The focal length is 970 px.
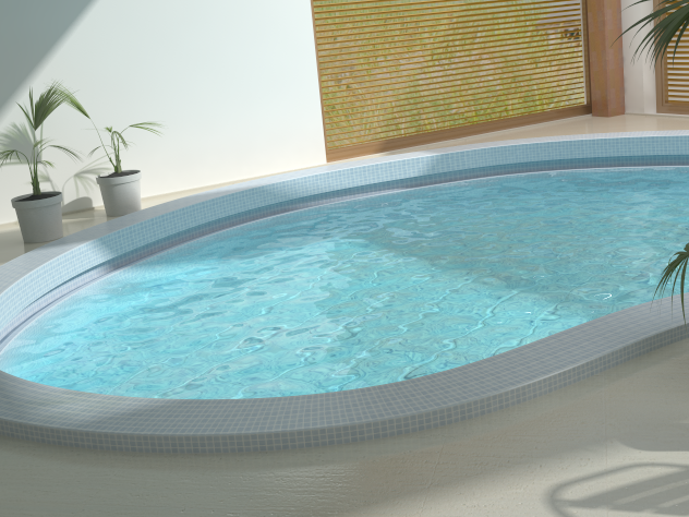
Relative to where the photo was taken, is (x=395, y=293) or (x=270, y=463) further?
(x=395, y=293)

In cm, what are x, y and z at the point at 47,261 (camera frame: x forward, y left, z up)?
(713, 216, -2)

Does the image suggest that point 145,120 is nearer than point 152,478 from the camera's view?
No

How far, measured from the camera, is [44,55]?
8.91 metres

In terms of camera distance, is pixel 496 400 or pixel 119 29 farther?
pixel 119 29

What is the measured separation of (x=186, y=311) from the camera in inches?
266

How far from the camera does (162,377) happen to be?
219 inches

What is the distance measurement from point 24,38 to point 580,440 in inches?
272

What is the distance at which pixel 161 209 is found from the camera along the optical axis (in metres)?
8.62

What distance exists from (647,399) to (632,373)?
0.94 ft

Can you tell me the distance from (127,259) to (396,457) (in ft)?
16.4

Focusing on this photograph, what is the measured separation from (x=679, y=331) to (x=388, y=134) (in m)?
13.8

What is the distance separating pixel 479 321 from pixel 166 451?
252cm

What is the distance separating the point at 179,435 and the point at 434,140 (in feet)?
26.3

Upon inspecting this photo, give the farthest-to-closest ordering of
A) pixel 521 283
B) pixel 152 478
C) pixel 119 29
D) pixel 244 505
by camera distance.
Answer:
pixel 119 29 → pixel 521 283 → pixel 152 478 → pixel 244 505

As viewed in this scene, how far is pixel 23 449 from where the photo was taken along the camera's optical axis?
4172 millimetres

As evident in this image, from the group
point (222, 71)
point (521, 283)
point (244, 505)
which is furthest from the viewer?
point (222, 71)

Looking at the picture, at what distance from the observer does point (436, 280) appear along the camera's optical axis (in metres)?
6.86

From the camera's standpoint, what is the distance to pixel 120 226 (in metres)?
8.10

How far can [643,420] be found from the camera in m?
3.83

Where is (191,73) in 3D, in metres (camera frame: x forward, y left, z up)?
(9.66, 1.54, 1.85)

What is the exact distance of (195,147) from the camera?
9821 mm

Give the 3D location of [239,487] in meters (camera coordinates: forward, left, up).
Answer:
(3.65, 0.39, -0.84)
